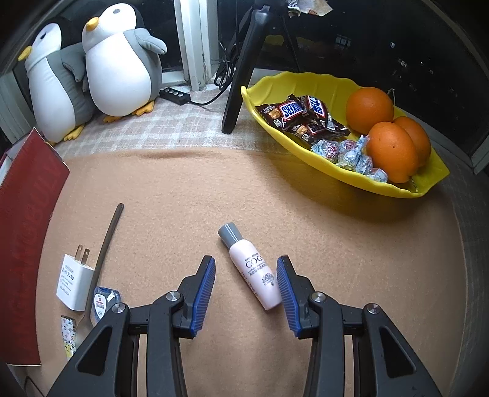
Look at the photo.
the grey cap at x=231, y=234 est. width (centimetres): 1.4
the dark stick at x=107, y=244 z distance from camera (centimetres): 14.7
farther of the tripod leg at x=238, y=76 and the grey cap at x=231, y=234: tripod leg
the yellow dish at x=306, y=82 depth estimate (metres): 0.215
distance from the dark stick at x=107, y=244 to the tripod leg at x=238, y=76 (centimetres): 22.1
